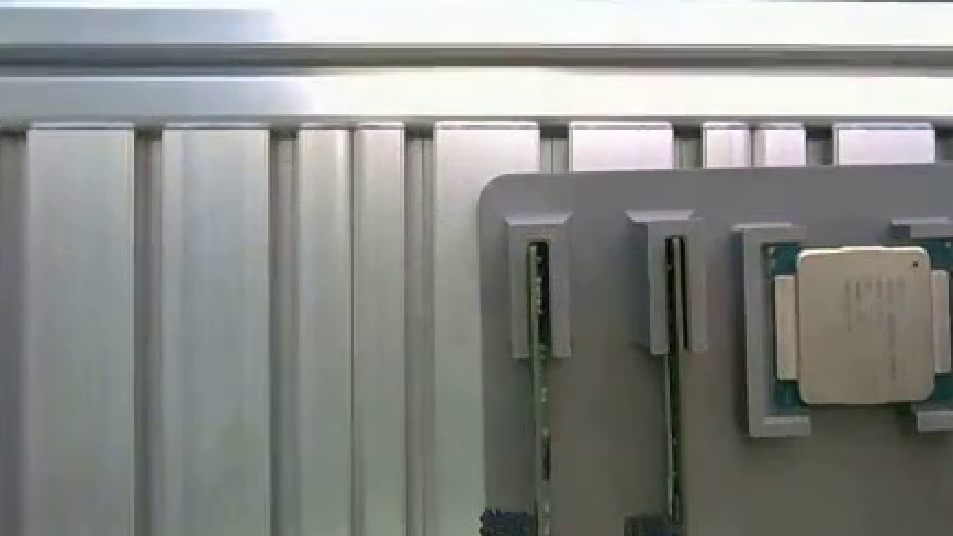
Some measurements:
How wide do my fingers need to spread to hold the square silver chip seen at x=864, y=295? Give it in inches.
approx. 1.5in

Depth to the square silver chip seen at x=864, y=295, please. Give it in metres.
approx. 0.237m

